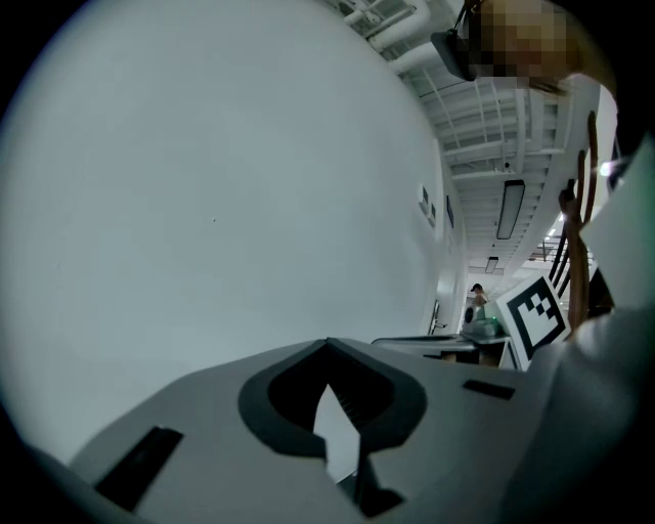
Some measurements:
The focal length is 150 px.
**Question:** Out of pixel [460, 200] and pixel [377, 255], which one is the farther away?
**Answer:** pixel [460, 200]

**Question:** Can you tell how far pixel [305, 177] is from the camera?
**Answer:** 19.7cm

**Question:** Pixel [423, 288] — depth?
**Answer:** 55.1cm

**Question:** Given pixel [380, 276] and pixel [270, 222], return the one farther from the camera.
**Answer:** pixel [380, 276]

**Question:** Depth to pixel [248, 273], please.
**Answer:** 15.8cm

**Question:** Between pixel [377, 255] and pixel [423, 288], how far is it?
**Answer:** 38.2cm

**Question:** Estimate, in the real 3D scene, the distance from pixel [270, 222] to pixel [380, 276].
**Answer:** 25.5cm

